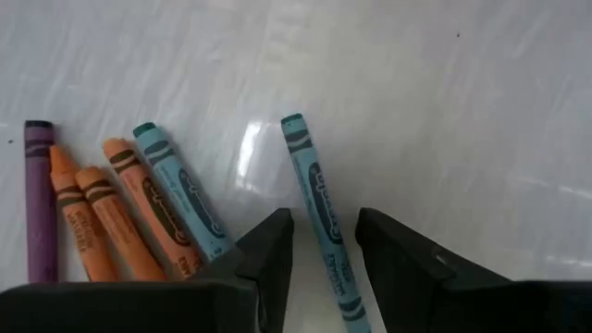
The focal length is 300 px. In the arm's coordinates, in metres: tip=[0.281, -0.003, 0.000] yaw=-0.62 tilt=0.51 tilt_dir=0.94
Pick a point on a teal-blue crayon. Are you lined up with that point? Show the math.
Teal-blue crayon: pixel (314, 186)
Where the gripper would land: (326, 221)
Offset right in the image ≈ -0.005 m
Offset up in the image ≈ 0.012 m
Image right, in the arm's axes = (cos(yaw), sin(yaw)) = (cos(-0.62), sin(-0.62)) = (0.814, -0.581)
Image up, in the arm's axes = (-sin(yaw), cos(yaw)) = (0.581, 0.814)
Move = offset right × image right + offset up × image up = -0.005 × (0.814, -0.581) + 0.012 × (0.581, 0.814) = (0.003, 0.013) m
New position = tip + move = (0.281, -0.003) + (0.003, 0.013) = (0.284, 0.010) m
Length of the move = √(0.003² + 0.013²) = 0.013 m
Lined up (within 0.02 m)? 0.013 < 0.02, so yes
